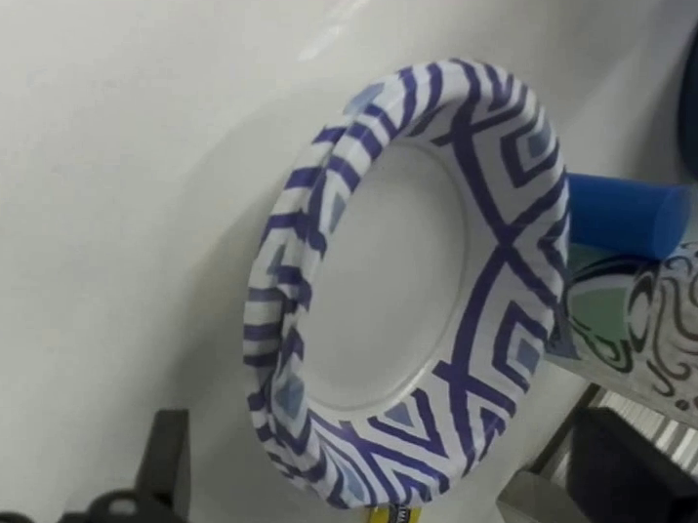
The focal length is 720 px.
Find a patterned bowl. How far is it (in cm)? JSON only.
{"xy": [382, 450], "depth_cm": 27.8}
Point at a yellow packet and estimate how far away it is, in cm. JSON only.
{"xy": [394, 520], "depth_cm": 33.7}
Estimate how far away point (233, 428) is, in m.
0.257
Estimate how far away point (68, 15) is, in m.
0.179
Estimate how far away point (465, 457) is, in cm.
28.7
